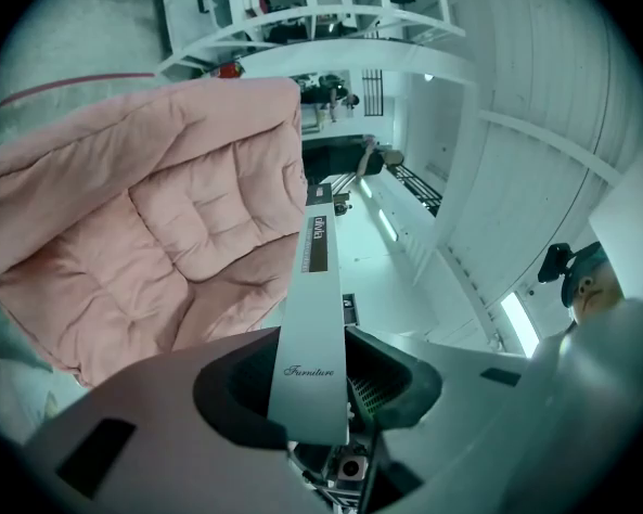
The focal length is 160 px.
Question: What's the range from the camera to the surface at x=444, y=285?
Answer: 237.5 cm

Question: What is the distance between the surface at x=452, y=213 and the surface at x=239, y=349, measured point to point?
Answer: 266.0 cm

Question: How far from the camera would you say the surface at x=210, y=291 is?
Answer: 42.6 cm

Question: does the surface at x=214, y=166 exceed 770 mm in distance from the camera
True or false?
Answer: false

